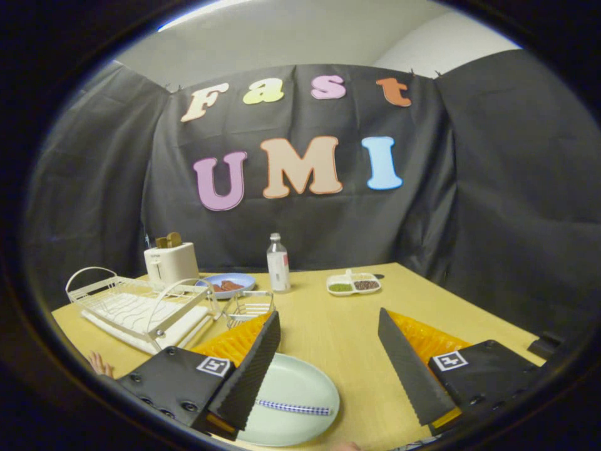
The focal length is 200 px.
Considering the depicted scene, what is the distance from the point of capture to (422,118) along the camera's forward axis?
81.0cm

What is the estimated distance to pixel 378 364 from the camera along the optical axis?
211mm

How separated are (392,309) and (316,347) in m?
0.195

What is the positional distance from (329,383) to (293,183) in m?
0.849

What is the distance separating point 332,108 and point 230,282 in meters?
1.006

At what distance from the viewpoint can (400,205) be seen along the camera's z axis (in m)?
0.809

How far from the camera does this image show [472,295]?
23.98 inches

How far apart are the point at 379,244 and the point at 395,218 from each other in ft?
0.490

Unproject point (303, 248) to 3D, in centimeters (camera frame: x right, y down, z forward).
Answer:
(1.1, 11.6, 90.9)

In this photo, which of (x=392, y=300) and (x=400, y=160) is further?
(x=400, y=160)

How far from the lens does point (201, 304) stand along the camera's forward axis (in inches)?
18.32

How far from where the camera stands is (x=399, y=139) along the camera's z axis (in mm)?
840

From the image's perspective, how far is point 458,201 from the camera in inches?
30.01

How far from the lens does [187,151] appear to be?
0.927 metres

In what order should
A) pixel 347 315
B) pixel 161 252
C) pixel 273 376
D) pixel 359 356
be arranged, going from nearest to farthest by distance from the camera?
pixel 273 376, pixel 359 356, pixel 347 315, pixel 161 252

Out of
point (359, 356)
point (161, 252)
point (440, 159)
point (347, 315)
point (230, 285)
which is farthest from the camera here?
point (440, 159)

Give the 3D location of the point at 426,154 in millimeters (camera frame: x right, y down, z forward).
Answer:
(576, -398, 779)

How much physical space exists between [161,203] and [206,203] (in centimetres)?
28.7

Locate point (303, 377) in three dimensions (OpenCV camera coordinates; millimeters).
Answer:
(-7, 224, 195)

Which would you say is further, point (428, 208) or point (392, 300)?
point (428, 208)

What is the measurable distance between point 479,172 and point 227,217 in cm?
120.5

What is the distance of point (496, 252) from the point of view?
533mm

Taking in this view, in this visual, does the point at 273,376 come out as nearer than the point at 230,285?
Yes
